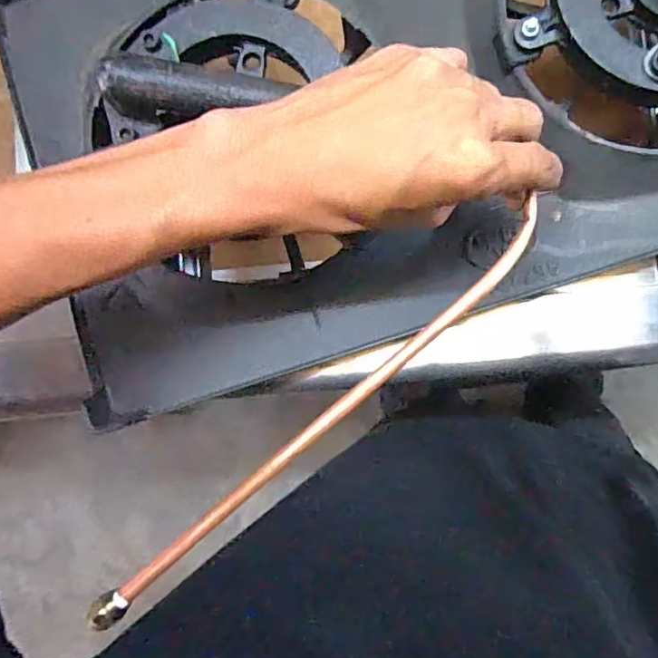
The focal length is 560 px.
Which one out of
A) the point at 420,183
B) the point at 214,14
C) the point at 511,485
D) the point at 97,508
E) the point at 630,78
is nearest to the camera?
the point at 420,183

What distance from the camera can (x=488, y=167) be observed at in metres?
0.213

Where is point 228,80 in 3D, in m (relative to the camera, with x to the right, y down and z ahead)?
(-0.048, -0.124, 0.277)

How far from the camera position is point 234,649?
10.75 inches

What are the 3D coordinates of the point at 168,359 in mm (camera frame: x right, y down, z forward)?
(-97, 17, 371)

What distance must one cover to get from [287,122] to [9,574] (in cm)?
39.5

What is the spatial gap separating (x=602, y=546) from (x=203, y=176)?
0.344 metres

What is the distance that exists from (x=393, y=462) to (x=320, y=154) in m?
0.250

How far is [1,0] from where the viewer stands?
0.370 m

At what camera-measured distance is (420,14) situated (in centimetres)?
34.4

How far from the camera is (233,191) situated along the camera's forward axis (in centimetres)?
22.9

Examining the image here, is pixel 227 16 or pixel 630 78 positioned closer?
pixel 630 78

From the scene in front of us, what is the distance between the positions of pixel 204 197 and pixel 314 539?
7.79 inches

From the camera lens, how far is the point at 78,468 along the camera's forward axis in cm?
48.1

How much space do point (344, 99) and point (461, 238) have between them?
0.145 meters

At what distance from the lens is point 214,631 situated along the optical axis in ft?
0.891

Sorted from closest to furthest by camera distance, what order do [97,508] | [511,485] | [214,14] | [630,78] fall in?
[630,78] < [214,14] < [511,485] < [97,508]

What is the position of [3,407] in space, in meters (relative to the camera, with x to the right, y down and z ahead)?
(-0.205, 0.047, 0.404)

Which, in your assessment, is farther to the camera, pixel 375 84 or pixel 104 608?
pixel 104 608

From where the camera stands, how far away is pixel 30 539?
0.463 m

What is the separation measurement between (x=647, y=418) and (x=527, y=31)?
1.229 meters

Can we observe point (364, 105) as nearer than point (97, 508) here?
Yes

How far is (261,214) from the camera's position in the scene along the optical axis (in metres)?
0.233
